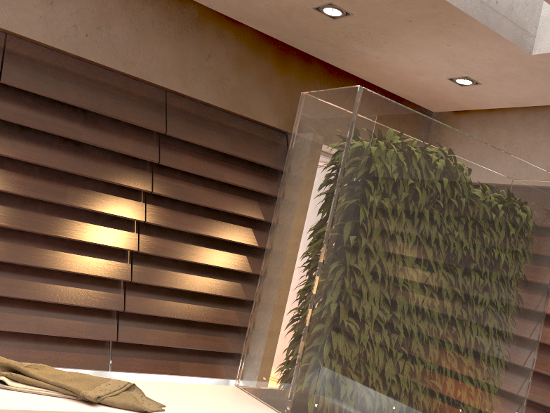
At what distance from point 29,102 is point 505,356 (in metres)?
2.85

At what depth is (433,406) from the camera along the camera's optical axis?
2585 millimetres

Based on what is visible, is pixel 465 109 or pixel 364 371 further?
pixel 465 109

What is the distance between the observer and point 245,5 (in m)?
3.66

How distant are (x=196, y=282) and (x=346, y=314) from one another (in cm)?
204

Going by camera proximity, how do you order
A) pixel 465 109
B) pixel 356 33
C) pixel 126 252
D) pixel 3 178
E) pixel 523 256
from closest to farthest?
pixel 523 256
pixel 3 178
pixel 356 33
pixel 126 252
pixel 465 109

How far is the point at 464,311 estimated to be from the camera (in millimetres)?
2647

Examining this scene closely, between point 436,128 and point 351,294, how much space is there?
746 millimetres

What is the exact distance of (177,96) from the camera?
412 cm

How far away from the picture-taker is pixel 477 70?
3.82 meters

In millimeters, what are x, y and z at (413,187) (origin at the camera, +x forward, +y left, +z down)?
(2416, -540, -72)

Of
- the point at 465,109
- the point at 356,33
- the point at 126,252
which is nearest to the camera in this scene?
the point at 356,33

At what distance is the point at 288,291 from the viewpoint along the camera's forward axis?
2292 millimetres

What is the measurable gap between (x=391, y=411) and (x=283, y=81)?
2.68 meters

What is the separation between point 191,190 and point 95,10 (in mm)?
1223

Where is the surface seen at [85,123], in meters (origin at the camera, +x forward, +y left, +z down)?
(3.70, 1.12, -0.49)

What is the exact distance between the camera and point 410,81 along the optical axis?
4.34 meters

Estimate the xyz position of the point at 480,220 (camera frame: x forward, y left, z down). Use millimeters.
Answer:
(2656, -882, 62)

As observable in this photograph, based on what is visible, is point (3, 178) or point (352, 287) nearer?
point (352, 287)

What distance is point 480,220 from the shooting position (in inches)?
105

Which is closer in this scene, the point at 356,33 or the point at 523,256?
the point at 523,256

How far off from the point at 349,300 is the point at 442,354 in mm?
598

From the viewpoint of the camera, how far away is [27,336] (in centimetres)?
363
